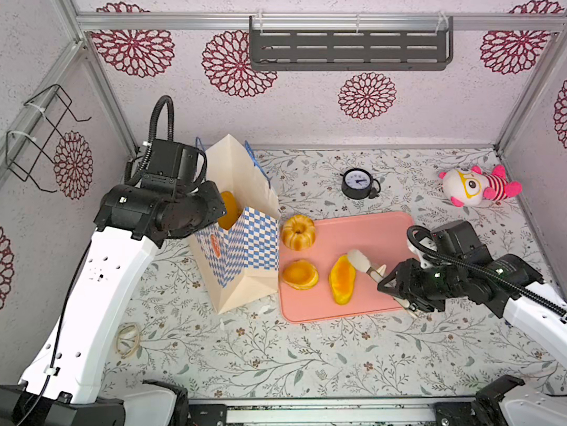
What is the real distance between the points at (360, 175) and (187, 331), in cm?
61.4
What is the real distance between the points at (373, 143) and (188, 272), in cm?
69.6
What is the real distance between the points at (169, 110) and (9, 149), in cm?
33.8
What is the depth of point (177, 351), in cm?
84.7
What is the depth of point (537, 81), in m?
1.071
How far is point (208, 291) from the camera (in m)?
0.916
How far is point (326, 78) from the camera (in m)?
1.104
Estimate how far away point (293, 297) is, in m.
0.913
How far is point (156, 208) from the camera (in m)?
0.475
